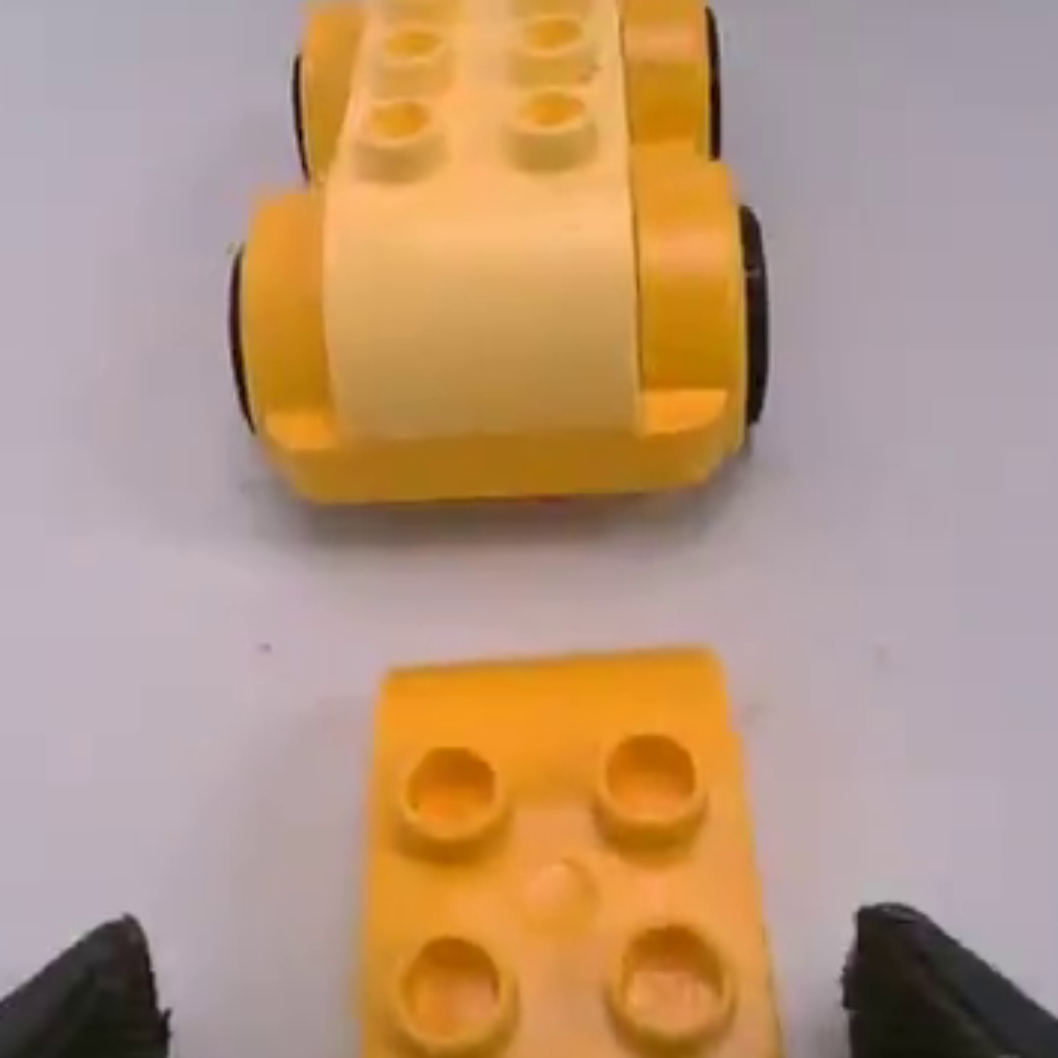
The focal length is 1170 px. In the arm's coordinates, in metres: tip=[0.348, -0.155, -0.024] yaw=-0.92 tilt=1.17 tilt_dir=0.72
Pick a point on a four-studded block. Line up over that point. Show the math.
Four-studded block: pixel (557, 907)
Spot straight below the gripper: (506, 975)
Error right in the image ≈ 0.005 m
Error up in the image ≈ 0.002 m
Image right, in the arm's axes = (cos(yaw), sin(yaw)) = (cos(-0.92), sin(-0.92)) = (0.606, -0.796)
Image up, in the arm's axes = (-sin(yaw), cos(yaw)) = (0.796, 0.606)
Move = error right * image right + error up * image up = 0.005 * (0.606, -0.796) + 0.002 * (0.796, 0.606) = (0.005, -0.003) m
New position = tip + move = (0.348, -0.155) + (0.005, -0.003) = (0.353, -0.158) m
Distance to move = sqrt(0.005^2 + (-0.003)^2) = 0.006 m
Lined up before moving (within 0.02 m)? 0.006 < 0.02, so yes
